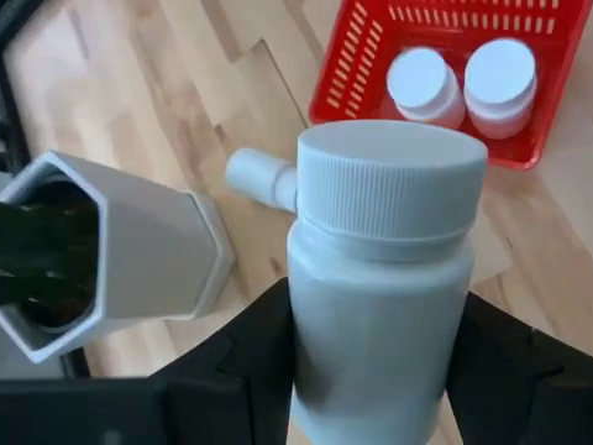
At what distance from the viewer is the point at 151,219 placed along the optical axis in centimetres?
29.2

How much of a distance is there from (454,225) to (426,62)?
195 mm

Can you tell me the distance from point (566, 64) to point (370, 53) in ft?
0.469

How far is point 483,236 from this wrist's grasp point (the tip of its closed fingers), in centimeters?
19.9

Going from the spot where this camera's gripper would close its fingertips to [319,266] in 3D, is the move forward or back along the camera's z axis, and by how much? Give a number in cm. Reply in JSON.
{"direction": "back", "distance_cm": 3.7}

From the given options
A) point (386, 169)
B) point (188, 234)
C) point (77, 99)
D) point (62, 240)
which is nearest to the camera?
point (386, 169)

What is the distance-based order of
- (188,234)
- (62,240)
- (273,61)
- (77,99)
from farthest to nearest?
(77,99) > (273,61) > (188,234) > (62,240)

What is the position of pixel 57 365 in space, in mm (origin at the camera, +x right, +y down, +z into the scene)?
(-276, 166, 481)

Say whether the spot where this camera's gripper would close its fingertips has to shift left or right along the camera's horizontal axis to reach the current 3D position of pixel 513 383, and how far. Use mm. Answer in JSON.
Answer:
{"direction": "right", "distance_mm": 17}

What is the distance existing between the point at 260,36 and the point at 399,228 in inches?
14.45

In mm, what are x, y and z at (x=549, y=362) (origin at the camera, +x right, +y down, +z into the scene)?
(40, 22, 59)

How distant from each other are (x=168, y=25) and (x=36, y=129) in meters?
0.248

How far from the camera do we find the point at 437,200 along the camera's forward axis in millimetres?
62

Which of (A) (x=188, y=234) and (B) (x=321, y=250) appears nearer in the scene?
(B) (x=321, y=250)

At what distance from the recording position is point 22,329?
0.968ft

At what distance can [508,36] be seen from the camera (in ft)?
0.887

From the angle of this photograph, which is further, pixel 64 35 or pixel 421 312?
pixel 64 35

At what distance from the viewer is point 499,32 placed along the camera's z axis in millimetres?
271

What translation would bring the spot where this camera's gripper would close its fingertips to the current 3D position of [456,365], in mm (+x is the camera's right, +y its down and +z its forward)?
(16, 11, -24)

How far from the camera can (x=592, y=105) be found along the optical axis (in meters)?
0.244

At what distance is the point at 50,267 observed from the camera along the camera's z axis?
0.264 meters

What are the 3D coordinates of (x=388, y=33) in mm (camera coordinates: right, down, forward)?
(74, -150, 314)

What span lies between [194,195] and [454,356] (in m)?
0.324

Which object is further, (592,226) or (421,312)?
(592,226)

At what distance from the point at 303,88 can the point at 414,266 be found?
0.314 metres

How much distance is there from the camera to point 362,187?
0.062 metres

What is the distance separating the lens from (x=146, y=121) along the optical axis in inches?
17.71
